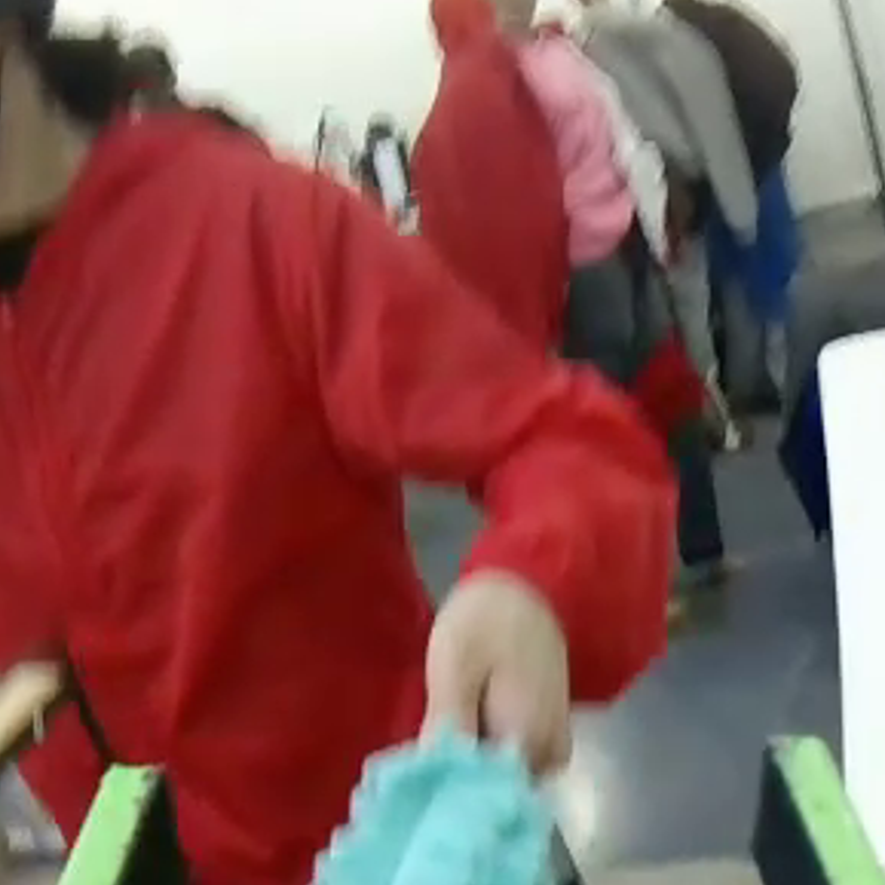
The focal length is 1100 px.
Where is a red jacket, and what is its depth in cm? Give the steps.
Location: (154, 454)
Edges: (71, 650), (466, 297)
Apparent size = sqrt((466 - 71)^2 + (650 - 297)^2) = 530 px
Real size ≈ 37.5 cm
Depth = focal length * real size / apparent size = 1100 * 37.5 / 530 = 77.8 cm
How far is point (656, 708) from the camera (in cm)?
224.0
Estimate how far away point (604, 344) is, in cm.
230.9
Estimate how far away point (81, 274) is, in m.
0.717
